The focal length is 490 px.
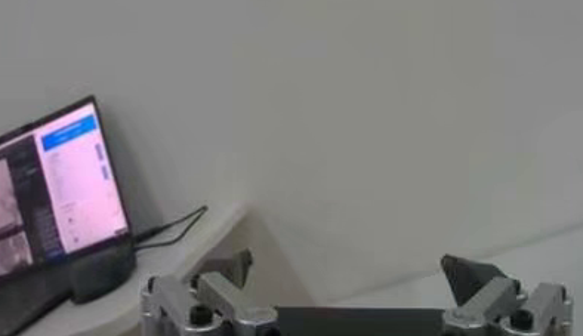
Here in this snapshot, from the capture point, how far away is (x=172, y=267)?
0.593 m

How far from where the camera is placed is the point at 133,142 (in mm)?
809

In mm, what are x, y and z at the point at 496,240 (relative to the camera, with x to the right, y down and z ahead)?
(304, 107, 704)

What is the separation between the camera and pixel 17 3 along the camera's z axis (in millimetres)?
787

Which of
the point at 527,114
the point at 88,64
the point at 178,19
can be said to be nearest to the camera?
the point at 527,114

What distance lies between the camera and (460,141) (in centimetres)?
67.9

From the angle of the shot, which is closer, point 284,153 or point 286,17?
point 286,17

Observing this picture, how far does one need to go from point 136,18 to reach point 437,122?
18.73 inches

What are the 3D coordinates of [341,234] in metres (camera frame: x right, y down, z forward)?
(0.079, 0.103, 0.764)

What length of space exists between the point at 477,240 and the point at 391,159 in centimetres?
17.7

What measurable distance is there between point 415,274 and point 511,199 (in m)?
0.186

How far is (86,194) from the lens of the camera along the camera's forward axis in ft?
2.609

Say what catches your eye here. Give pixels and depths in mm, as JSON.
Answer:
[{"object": "laptop", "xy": [31, 216], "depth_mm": 831}]

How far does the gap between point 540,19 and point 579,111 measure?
136 mm

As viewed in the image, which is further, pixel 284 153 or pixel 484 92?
pixel 284 153

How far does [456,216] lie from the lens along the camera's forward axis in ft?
2.329

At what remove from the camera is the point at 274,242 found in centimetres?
79.7

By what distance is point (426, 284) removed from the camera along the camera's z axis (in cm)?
70.8
